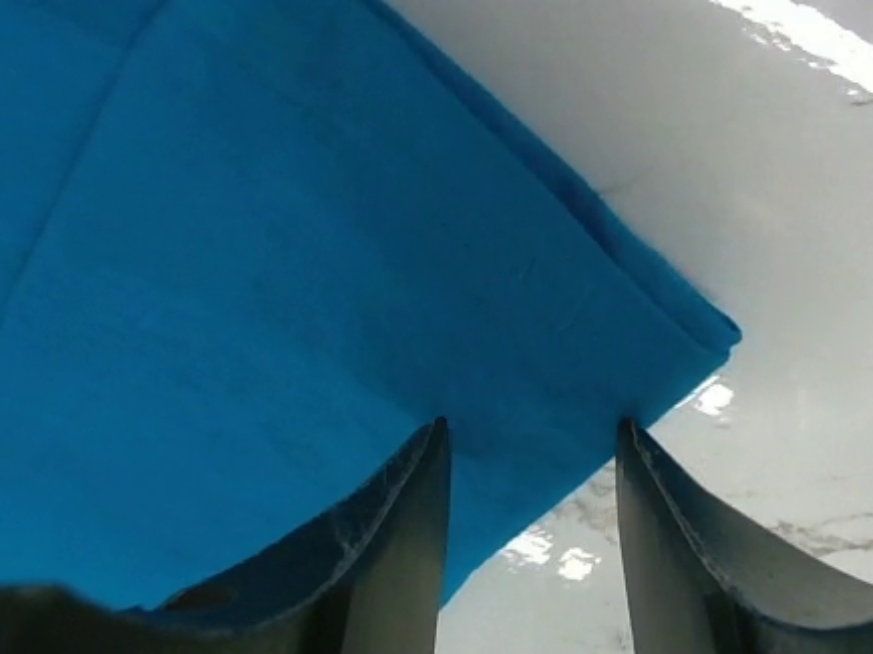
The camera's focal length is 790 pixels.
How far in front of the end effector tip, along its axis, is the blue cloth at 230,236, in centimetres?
The blue cloth at 230,236 is 2.7 cm ahead.
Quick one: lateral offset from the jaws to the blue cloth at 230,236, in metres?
Looks like 0.055 m left.
